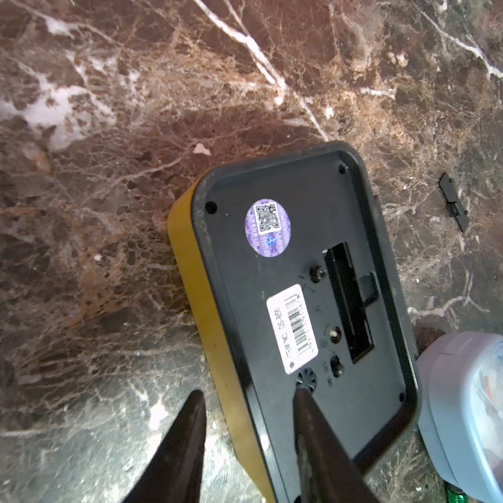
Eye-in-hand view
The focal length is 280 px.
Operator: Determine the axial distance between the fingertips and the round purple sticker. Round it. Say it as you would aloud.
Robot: five centimetres
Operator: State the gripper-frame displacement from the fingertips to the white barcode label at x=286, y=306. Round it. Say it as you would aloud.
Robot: two centimetres right, one centimetre up and four centimetres forward
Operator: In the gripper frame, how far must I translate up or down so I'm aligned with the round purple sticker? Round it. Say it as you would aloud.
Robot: four centimetres up
